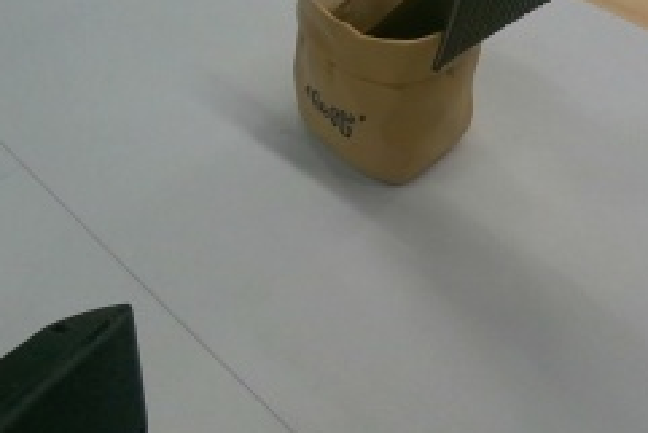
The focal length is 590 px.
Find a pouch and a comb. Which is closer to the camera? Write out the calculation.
Pouch: at (385, 108), depth ≈ 23.6 cm
Comb: at (466, 6), depth ≈ 18.1 cm
Comparison: 18.1 < 23.6
Closer: comb
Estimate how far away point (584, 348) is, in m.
0.232
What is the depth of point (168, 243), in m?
0.261
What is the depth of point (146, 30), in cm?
33.9
